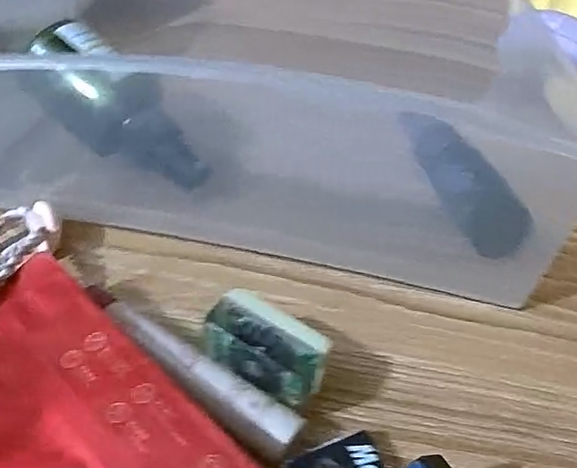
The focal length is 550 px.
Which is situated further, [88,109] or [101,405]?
[88,109]

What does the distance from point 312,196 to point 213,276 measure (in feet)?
0.154

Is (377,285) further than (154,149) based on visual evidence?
Yes

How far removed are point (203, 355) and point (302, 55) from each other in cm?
20.4

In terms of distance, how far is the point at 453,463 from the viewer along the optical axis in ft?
0.487

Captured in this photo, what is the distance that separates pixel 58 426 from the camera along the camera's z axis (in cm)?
12.1

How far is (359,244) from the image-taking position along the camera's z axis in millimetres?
188

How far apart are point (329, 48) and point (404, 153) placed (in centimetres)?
16.2

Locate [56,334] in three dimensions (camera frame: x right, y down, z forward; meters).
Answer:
(-0.064, 0.027, 0.142)

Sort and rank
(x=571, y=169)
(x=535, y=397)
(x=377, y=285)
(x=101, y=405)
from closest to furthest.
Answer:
(x=101, y=405)
(x=571, y=169)
(x=535, y=397)
(x=377, y=285)

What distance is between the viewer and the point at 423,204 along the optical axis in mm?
169

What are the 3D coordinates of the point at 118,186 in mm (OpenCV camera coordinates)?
(-59, -18, 188)

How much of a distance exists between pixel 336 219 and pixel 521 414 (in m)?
0.088

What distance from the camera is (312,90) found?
0.147m

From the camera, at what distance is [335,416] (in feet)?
0.515

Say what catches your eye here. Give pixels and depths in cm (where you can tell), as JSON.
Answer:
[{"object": "silver tube", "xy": [211, 391]}, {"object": "dark green bottle", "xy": [104, 96], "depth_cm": 15.9}, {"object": "clear bin", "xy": [238, 195]}, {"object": "dark spray vial", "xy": [466, 190], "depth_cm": 16.1}, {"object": "green box", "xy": [265, 342], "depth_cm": 15.0}]

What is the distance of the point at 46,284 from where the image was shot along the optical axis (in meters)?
0.155

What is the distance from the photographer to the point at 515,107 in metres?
0.243
